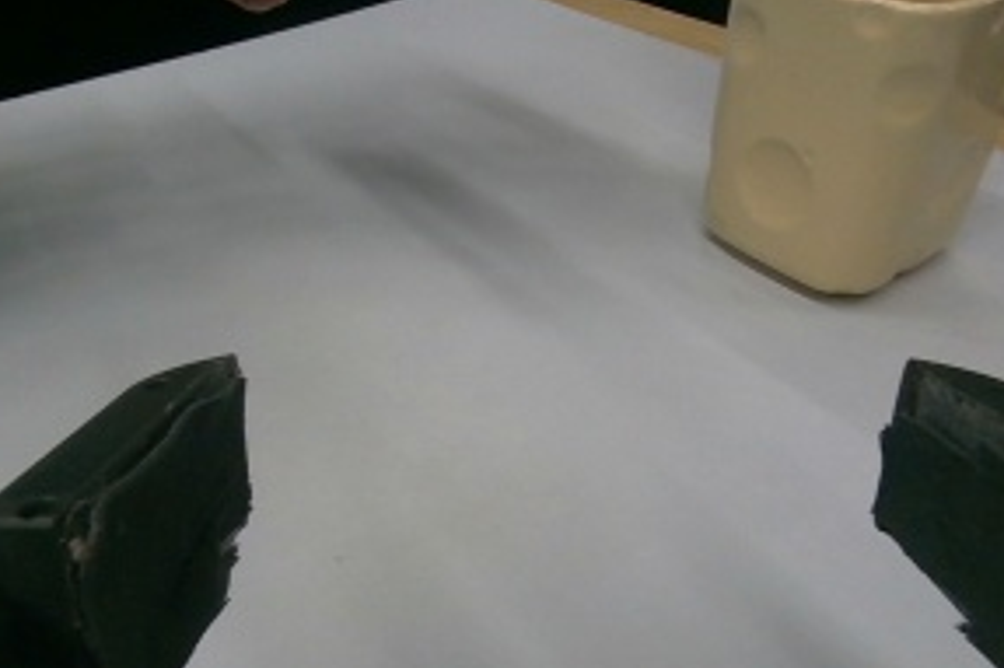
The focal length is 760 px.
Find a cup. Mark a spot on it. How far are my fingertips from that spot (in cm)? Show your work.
Where the fingertips would meet: at (545, 400), depth: about 11.2 cm
Cup: at (869, 117), depth: about 23.7 cm
Ahead = object depth - fingertip depth = 23.7 - 11.2 = 12.5 cm
Right of the fingertips: about 11.2 cm
Down from the fingertips: about -8.1 cm
Distance = sqrt(ahead^2 + right^2 + down^2) = sqrt(12.5^2 + 11.2^2 + (-8.1)^2) = 18.6 cm
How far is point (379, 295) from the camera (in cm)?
31.0
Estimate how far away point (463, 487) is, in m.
0.232
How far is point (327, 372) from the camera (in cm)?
27.6
